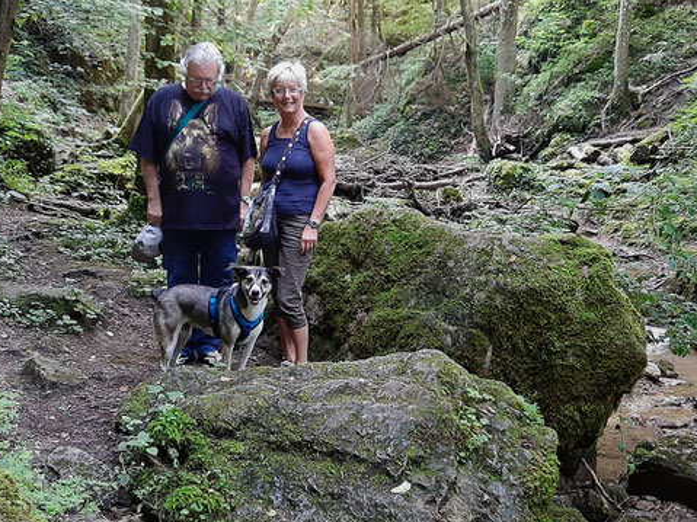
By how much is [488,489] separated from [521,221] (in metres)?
4.62

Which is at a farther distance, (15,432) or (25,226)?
(25,226)

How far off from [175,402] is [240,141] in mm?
1803

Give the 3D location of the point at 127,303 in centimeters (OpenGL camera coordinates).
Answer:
(-197, -38, -657)

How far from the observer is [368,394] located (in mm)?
3307

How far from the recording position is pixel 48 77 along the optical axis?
1823 centimetres

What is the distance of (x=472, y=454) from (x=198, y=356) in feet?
7.75

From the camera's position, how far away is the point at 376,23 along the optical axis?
96.9 feet

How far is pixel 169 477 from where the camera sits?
2.90 metres

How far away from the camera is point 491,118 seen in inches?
886

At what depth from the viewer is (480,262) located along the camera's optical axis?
195 inches

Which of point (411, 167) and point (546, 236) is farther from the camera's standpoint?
point (411, 167)

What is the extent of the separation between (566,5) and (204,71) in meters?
21.3

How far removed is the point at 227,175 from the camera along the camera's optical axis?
4.45 m

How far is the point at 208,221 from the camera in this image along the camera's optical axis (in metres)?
4.51

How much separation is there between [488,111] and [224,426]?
72.7 ft

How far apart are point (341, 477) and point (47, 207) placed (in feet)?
26.0

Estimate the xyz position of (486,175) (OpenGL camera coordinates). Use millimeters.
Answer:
(3211, 1993, -16364)

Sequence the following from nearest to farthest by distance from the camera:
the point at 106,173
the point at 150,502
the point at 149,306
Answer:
the point at 150,502, the point at 149,306, the point at 106,173

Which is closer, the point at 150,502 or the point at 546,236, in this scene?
the point at 150,502

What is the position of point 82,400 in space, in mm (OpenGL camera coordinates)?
(-1496, -788, -4164)

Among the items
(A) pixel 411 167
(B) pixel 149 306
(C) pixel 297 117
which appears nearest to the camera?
(C) pixel 297 117

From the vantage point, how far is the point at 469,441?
3.23 m
